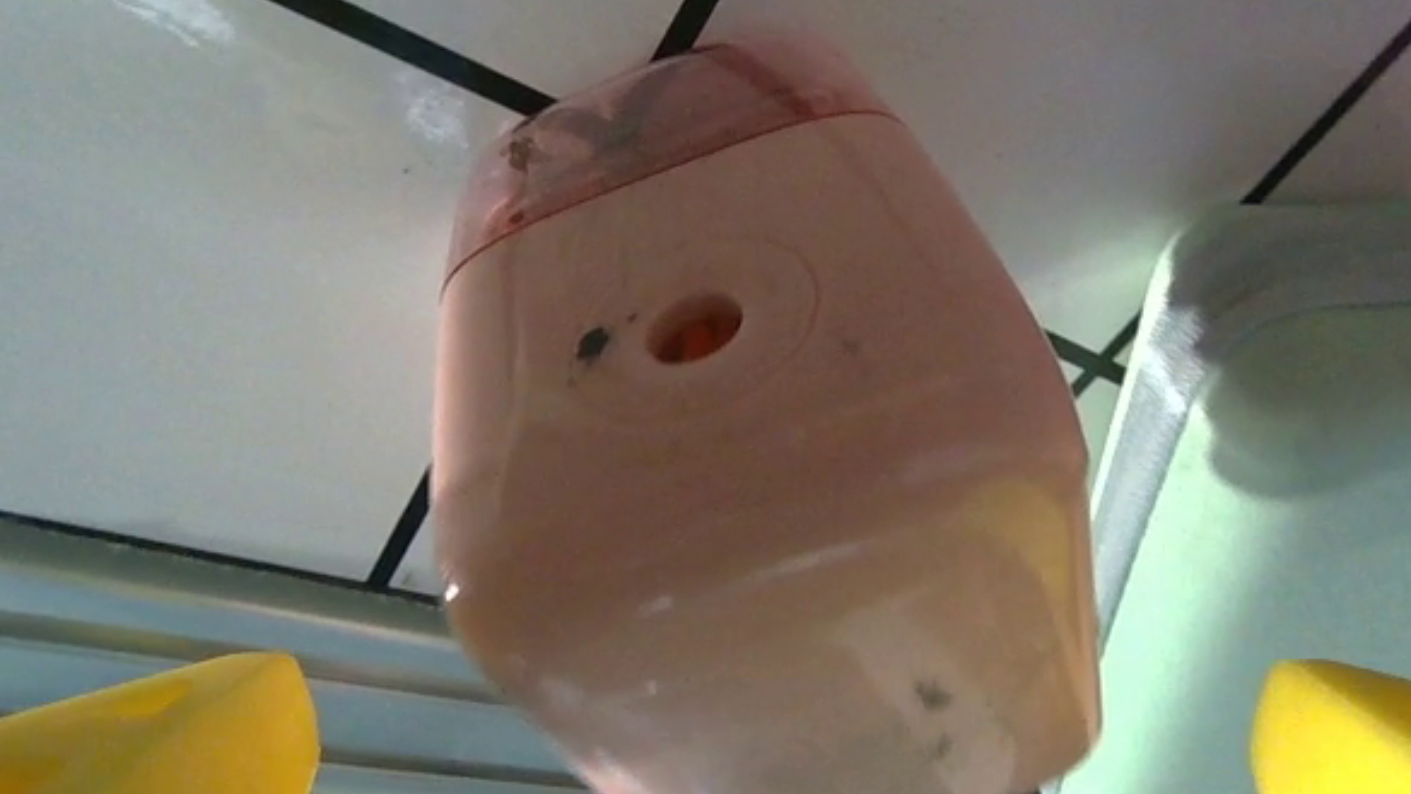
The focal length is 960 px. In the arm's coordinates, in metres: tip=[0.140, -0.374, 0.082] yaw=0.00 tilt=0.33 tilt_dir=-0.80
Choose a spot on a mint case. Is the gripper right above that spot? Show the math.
Mint case: pixel (1315, 495)
Going straight down, the gripper lands at: (781, 703)
Offset right in the image ≈ 0.084 m
Offset up in the image ≈ -0.016 m (measured in the arm's xy plane; from this camera angle, the point appears above the landing spot)
Image right, in the arm's axes = (cos(yaw), sin(yaw)) = (cos(0.00), sin(0.00)) = (1.000, 0.000)
Image up, in the arm's axes = (-sin(yaw), cos(yaw)) = (0.000, 1.000)
Move = offset right * image right + offset up * image up = 0.084 * (1.000, 0.000) + (-0.016) * (0.000, 1.000) = (0.084, -0.016) m
New position = tip + move = (0.140, -0.374) + (0.084, -0.016) = (0.224, -0.390) m
Distance to move = sqrt(0.084^2 + (-0.016)^2) = 0.086 m
Lined up (within 0.02 m)? 0.086 >= 0.02, so no
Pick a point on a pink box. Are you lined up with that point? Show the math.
Pink box: pixel (748, 471)
Going straight down, the gripper lands at: (781, 703)
Offset right in the image ≈ -0.002 m
Offset up in the image ≈ 0.034 m
Image right, in the arm's axes = (cos(yaw), sin(yaw)) = (cos(0.00), sin(0.00)) = (1.000, 0.000)
Image up, in the arm's axes = (-sin(yaw), cos(yaw)) = (0.000, 1.000)
Move = offset right * image right + offset up * image up = -0.002 * (1.000, 0.000) + 0.034 * (0.000, 1.000) = (-0.002, 0.034) m
New position = tip + move = (0.140, -0.374) + (-0.002, 0.034) = (0.138, -0.340) m
Distance to move = sqrt((-0.002)^2 + 0.034^2) = 0.034 m
Lined up (within 0.02 m)? 0.034 >= 0.02, so no
